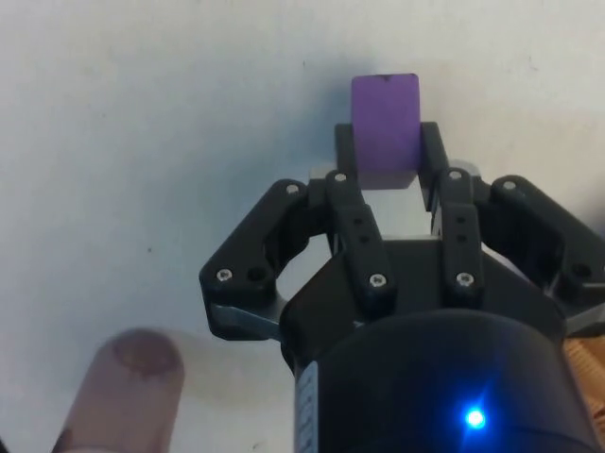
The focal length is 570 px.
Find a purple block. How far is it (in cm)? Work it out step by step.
Location: (385, 101)
Opposite edges: (384, 75), (387, 179)
Size in pixels = √((387 − 384)² + (179 − 75)²) = 104 px
True size ≈ 3.9 cm
Distance from the camera = focal length × true size ÷ size in pixels = 570 × 3.9 ÷ 104 = 21.4 cm
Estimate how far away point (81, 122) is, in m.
0.307
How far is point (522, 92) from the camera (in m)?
0.288
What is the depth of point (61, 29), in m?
0.277
